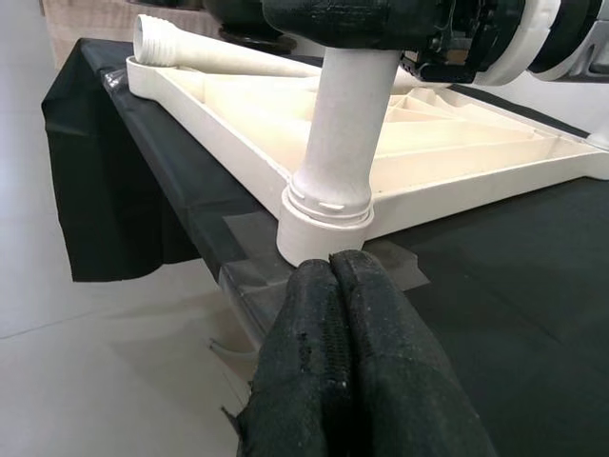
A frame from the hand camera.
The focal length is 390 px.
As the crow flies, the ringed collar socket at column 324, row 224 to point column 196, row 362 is 30 inches.
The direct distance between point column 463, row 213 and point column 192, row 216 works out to 8 inches.
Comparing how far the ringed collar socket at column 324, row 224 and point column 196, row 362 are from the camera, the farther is point column 196, row 362.
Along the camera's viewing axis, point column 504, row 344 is 8 inches out.
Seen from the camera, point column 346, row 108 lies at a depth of 7 inches.
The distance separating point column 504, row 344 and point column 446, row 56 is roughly 6 inches.
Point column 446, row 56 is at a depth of 6 inches.
